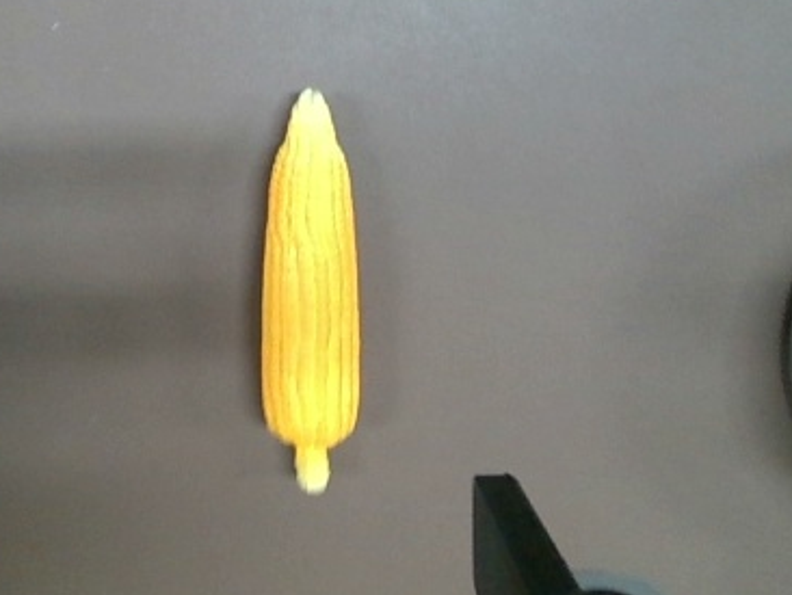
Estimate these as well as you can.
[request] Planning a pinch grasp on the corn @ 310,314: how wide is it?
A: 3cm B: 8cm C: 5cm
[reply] C
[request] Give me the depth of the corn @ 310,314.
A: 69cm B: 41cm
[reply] B
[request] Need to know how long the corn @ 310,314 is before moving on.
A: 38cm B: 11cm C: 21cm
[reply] C
